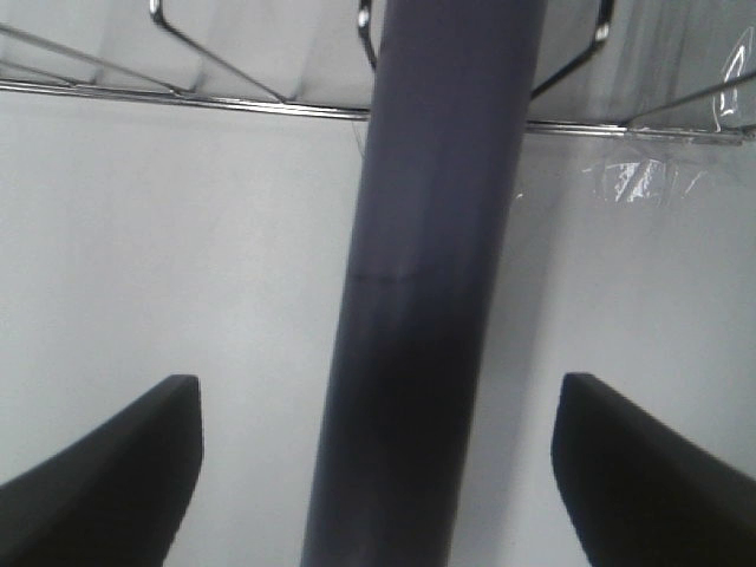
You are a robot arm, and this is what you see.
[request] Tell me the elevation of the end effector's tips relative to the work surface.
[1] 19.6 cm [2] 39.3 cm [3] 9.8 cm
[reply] 3
